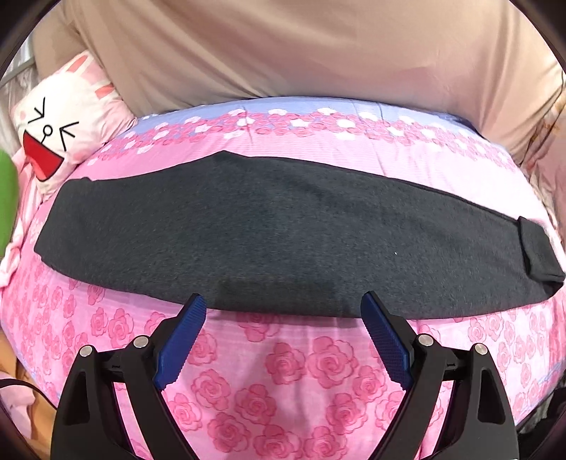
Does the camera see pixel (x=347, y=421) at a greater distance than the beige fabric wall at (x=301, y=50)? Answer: No
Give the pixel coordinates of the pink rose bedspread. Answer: (x=283, y=364)
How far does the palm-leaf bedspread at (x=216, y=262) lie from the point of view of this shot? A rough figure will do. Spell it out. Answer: Not in view
